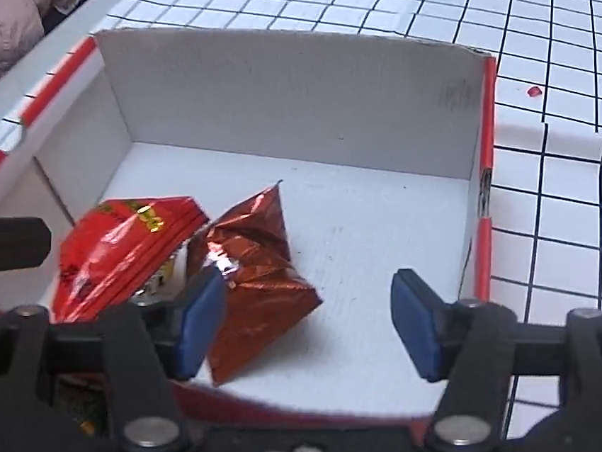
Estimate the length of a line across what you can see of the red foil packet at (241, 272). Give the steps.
True size ≈ 7.4 cm
Endpoints: (221, 217), (268, 345)
Size in pixels = √((268 − 221)² + (345 − 217)²) = 136 px
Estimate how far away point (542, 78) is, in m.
0.437
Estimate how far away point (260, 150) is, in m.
0.395
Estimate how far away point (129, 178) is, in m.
0.398
